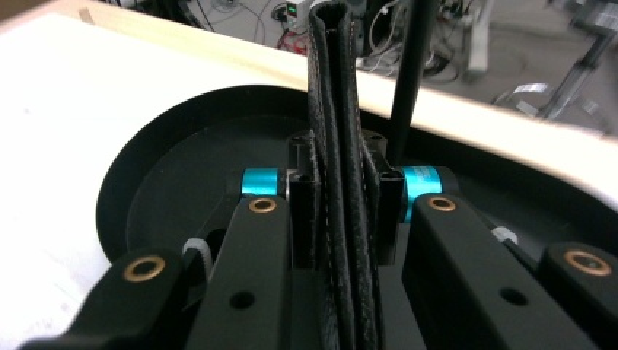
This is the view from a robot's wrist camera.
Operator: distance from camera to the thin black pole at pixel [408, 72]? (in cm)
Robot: About 15.4 cm from the camera.
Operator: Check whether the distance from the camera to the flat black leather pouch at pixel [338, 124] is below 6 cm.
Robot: No
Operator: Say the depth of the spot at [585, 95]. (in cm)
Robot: Looks like 115.8 cm.
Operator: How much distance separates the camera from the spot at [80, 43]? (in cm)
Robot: The camera is 34.0 cm from the spot at [80, 43].
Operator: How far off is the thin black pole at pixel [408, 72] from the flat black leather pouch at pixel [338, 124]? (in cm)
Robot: ~8.1 cm
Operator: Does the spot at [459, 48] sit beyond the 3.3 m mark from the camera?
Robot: No
